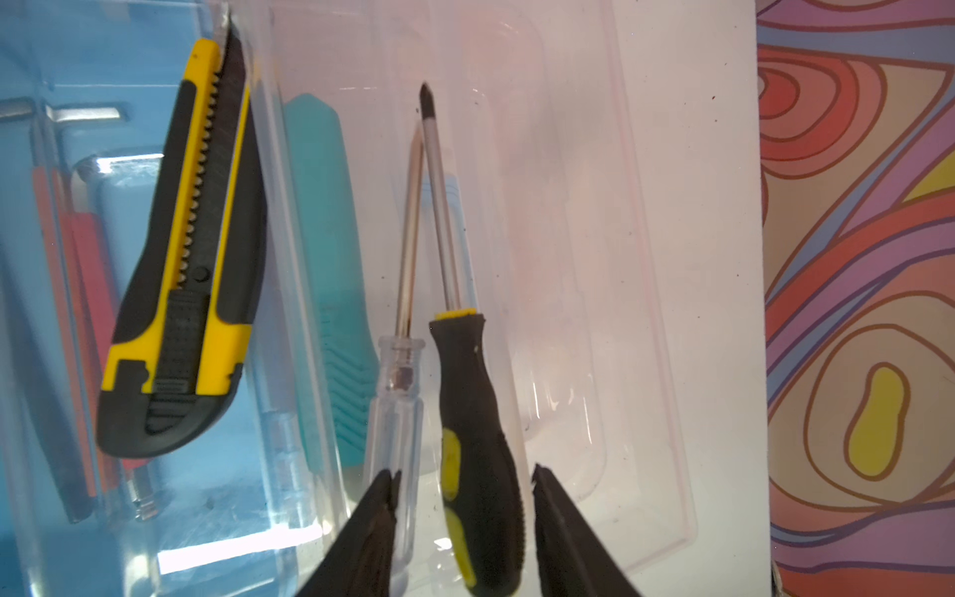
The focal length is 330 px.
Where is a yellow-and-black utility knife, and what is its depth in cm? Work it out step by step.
Location: (190, 299)
Edges: (152, 456), (245, 71)
Size in the image = √((245 - 152)² + (456 - 71)²) = 396 px
Physical size ≈ 13.5 cm
Depth = focal length × physical size / size in the image = 330 × 13.5 / 396 = 11.2 cm
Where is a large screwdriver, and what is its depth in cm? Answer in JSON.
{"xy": [479, 473], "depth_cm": 10.1}
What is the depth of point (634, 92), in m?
0.29
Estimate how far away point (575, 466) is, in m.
0.26
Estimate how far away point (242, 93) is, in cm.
13.0
